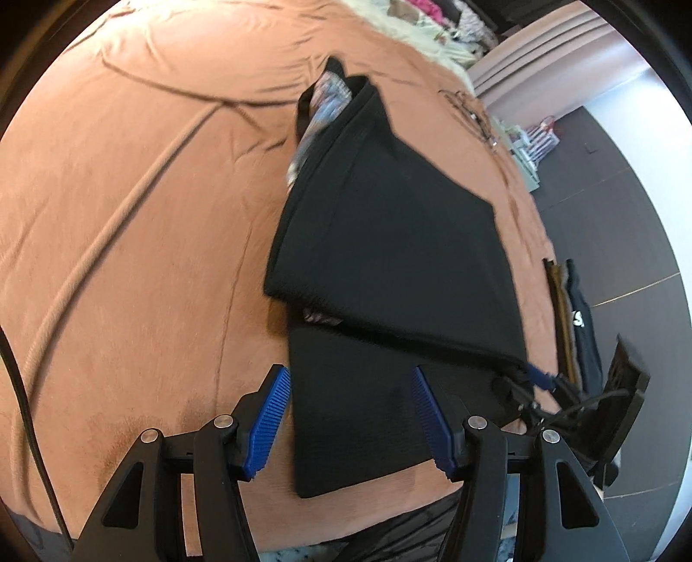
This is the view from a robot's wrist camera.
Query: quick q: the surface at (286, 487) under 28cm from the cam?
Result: Yes
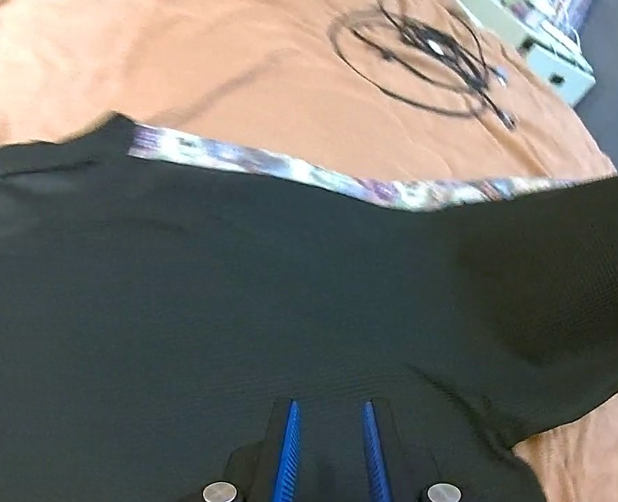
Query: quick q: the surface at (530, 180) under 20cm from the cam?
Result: No
